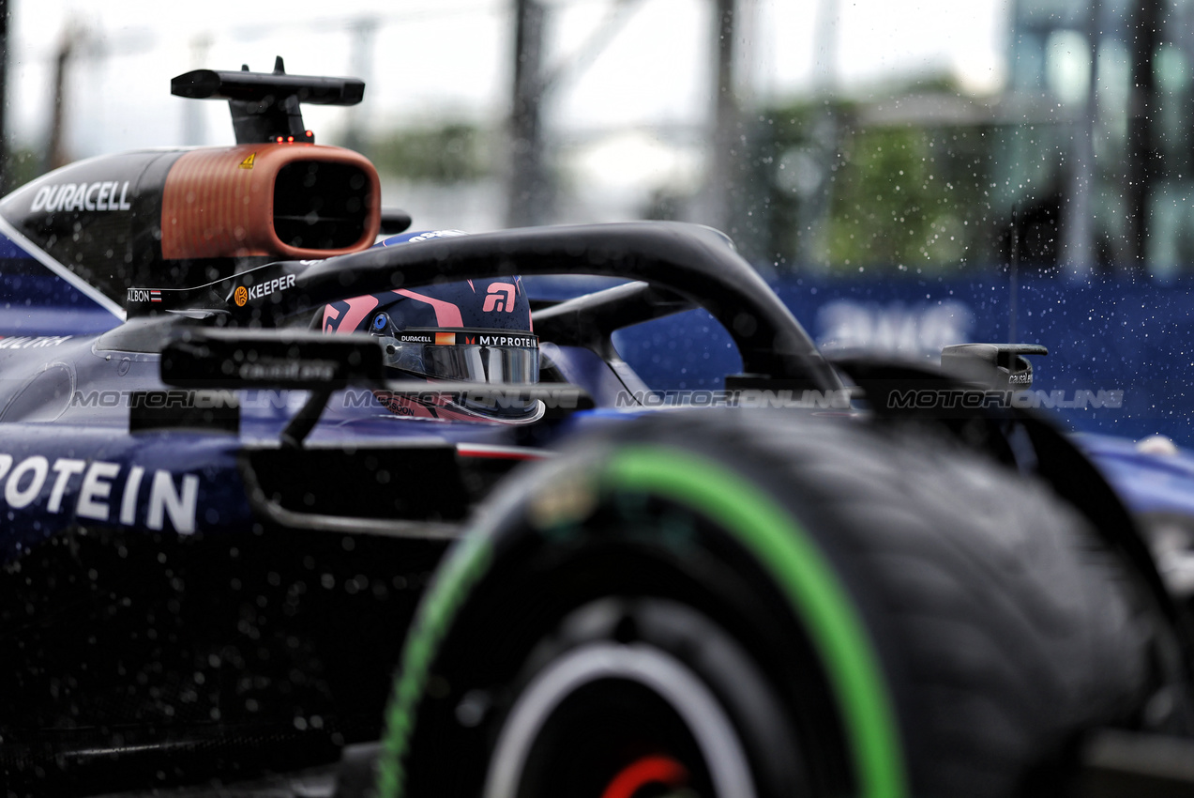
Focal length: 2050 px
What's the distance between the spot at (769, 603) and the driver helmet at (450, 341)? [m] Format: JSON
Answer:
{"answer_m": 1.083}
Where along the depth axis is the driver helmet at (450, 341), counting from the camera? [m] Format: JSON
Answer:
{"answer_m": 2.452}
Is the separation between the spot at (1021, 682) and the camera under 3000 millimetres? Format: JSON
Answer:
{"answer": true}
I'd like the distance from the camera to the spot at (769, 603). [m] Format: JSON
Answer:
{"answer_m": 1.432}
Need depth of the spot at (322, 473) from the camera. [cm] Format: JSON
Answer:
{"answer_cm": 189.0}
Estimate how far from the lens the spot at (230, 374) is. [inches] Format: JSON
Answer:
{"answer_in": 69.4}
